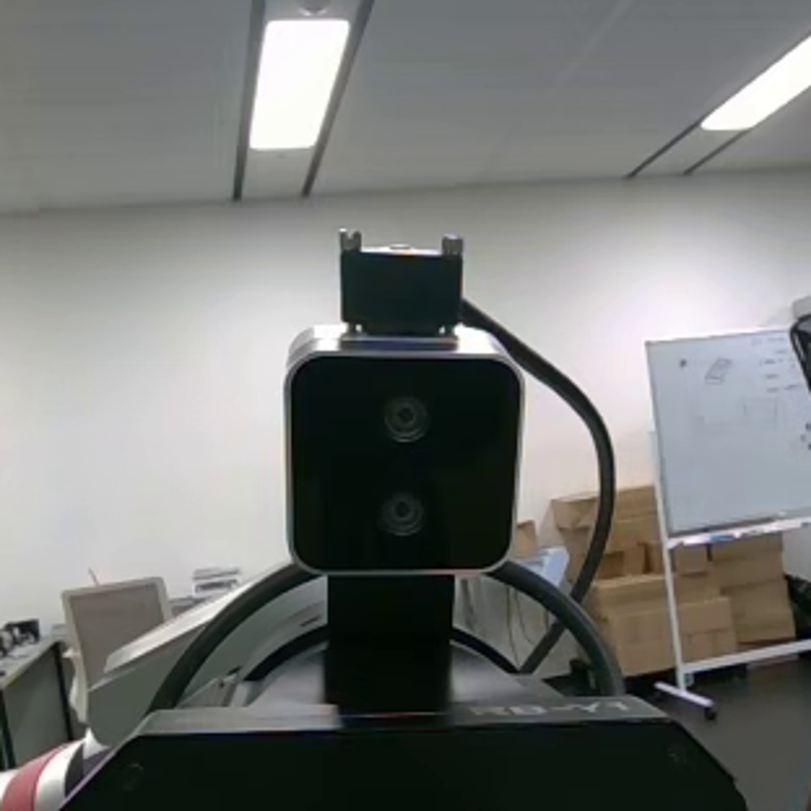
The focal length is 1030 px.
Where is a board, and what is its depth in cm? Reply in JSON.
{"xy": [729, 427], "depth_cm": 479.4}
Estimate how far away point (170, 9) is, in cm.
329.6
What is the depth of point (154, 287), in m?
4.997
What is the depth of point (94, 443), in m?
4.844
